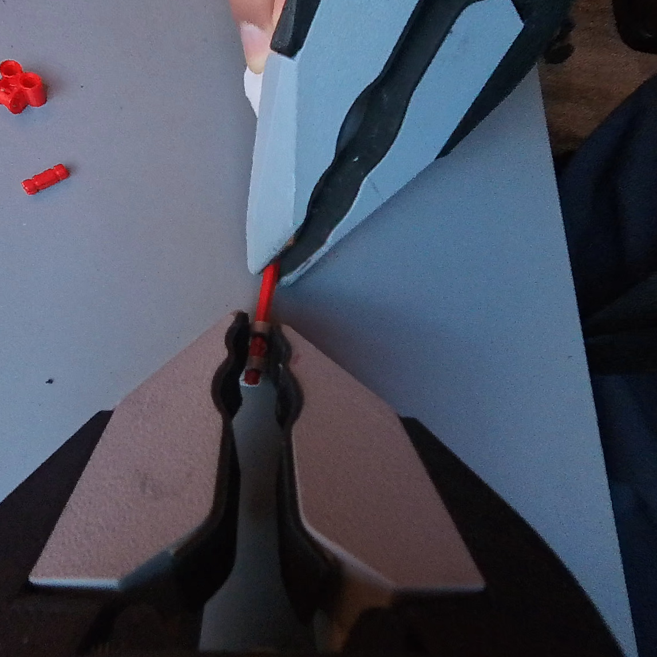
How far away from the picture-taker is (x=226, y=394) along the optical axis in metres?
0.106

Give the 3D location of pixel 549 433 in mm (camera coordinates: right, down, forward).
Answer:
(78, 40, 178)

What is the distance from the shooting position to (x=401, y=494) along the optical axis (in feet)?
0.256

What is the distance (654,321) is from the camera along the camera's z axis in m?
0.200

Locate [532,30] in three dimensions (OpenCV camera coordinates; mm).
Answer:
(57, -85, 154)

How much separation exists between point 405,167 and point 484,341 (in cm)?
7.1

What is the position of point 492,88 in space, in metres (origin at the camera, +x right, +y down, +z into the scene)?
(0.047, -0.072, 0.157)

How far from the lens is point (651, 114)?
228 mm

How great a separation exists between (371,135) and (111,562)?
13.6 centimetres

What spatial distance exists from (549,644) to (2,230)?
17.6 cm

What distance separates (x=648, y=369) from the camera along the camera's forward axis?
19.2 centimetres

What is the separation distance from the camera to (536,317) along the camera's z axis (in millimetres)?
194

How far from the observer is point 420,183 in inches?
7.90

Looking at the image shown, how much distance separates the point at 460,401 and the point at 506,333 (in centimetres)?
3.4

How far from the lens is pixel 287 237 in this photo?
14.8cm

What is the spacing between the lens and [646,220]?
215 mm
